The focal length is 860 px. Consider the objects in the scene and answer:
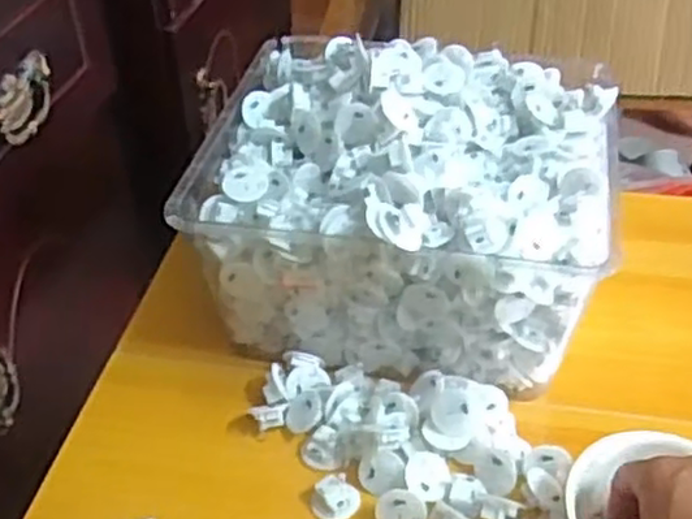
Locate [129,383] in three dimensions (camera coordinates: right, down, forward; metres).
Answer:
(-0.167, 0.095, 0.659)

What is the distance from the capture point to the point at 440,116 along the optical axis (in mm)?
655

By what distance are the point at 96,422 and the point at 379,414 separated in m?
0.210

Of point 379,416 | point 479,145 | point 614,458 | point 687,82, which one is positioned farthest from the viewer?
point 687,82

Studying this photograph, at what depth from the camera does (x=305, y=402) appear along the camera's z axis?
0.618m

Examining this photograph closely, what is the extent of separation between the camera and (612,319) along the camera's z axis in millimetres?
701

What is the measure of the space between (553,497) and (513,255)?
160 millimetres

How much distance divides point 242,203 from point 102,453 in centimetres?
20.6

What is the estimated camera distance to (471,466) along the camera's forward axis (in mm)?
591

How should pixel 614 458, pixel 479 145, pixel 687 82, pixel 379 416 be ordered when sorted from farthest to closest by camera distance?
pixel 687 82
pixel 479 145
pixel 379 416
pixel 614 458

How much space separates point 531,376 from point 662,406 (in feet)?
0.416

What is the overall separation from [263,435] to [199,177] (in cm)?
19.2

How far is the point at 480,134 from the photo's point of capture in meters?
0.679

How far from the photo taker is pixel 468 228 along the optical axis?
552 millimetres

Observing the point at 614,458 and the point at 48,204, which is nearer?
the point at 614,458

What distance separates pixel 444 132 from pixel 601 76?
165mm

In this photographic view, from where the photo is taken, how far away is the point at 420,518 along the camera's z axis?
1.798ft

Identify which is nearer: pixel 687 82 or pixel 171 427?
pixel 171 427

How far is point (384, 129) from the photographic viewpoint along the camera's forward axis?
2.106 feet

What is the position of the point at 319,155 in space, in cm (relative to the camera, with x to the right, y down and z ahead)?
(-2.1, -8.1, 66.8)

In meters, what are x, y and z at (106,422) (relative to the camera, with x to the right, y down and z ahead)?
(-0.178, 0.121, 0.633)

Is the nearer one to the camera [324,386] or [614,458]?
[614,458]

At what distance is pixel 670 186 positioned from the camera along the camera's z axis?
54.44 inches
